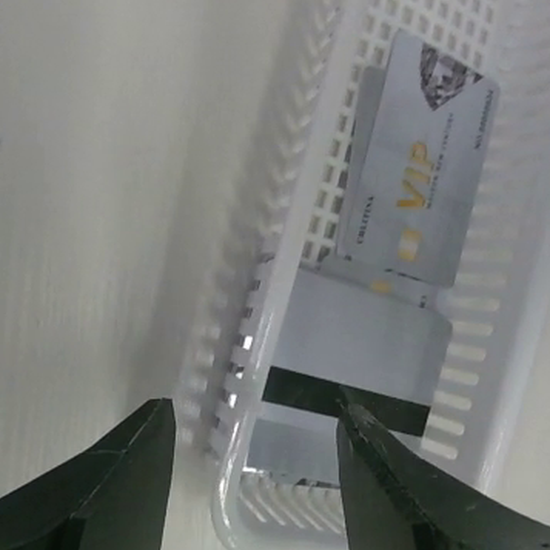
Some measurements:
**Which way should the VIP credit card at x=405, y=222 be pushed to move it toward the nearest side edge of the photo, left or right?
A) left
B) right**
B

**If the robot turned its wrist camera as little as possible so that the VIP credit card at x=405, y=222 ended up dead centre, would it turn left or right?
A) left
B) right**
B

